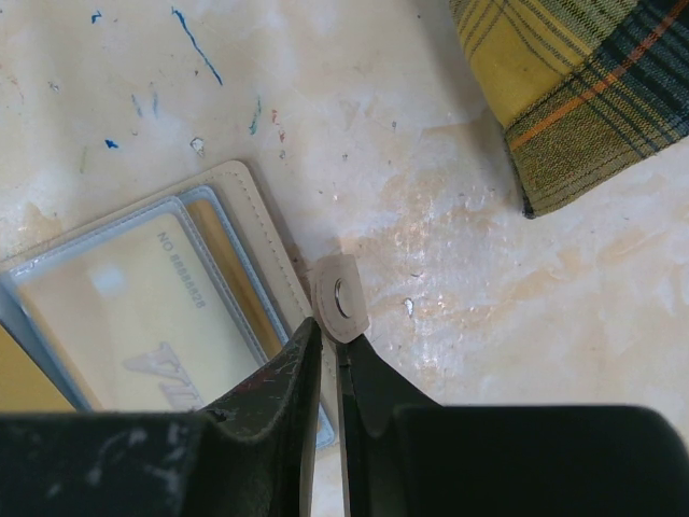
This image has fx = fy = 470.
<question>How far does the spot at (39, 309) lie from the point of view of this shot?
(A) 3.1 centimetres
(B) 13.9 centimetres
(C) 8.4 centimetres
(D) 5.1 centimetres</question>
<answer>B</answer>
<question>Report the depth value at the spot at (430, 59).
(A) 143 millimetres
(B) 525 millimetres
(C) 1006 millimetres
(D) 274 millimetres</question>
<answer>A</answer>
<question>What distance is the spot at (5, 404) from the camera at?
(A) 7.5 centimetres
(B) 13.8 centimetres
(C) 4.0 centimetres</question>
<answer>B</answer>
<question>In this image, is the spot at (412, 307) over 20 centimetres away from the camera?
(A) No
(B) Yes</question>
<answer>A</answer>
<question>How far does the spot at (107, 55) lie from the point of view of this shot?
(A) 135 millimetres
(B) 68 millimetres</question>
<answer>A</answer>
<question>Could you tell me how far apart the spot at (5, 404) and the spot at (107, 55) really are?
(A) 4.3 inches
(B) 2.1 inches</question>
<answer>A</answer>
